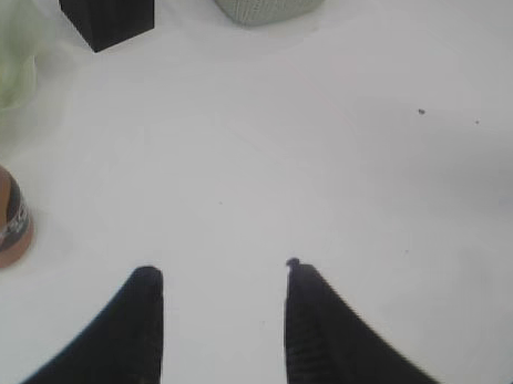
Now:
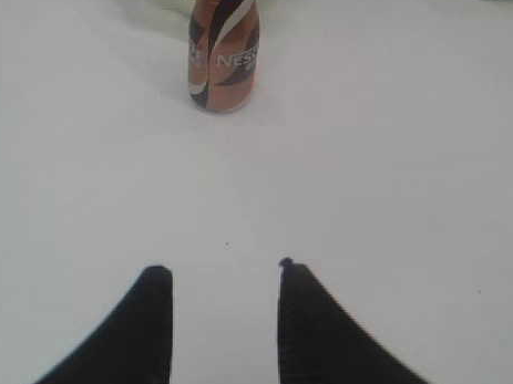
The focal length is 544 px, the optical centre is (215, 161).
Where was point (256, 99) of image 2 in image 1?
[44, 232]
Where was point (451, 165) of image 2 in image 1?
[253, 250]
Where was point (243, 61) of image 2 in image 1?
[10, 230]
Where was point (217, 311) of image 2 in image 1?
out of view
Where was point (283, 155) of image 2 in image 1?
[87, 299]
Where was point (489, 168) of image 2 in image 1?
[286, 241]
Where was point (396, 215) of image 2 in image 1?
[212, 331]
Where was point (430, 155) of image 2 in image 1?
[232, 244]
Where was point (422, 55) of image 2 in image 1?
[205, 119]
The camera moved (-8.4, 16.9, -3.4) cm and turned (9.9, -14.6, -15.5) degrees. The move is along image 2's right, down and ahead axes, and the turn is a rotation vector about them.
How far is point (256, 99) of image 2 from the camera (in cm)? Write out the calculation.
In image 1: (44, 232)
Lens distortion: small
Without the rotation = (44, 232) rotated by (-9.9, 14.6, 15.5) degrees = (159, 294)
Shift in y = 294 − 99 = 195 px
Pixels from centre = 294 − 161 = 133 px
Depth = (focal length × move down − pixels from centre × move ahead) ÷ shift = (544 × 16.9 − 133 × (-3.4)) ÷ 195 = (9193.6 − (-452.2)) ÷ 195 = 9645.8 ÷ 195 = 49.5 cm
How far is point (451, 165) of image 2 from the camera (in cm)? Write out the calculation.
In image 1: (253, 250)
Lens distortion: small
Without the rotation = (253, 250) rotated by (-9.9, 14.6, 15.5) degrees = (360, 384)
Shift in y = 384 − 165 = 219 px
Pixels from centre = 384 − 161 = 223 px
Depth = (focal length × move down − pixels from centre × move ahead) ÷ shift = (544 × 16.9 − 223 × (-3.4)) ÷ 219 = (9193.6 − (-758.2)) ÷ 219 = 9951.8 ÷ 219 = 45.4 cm
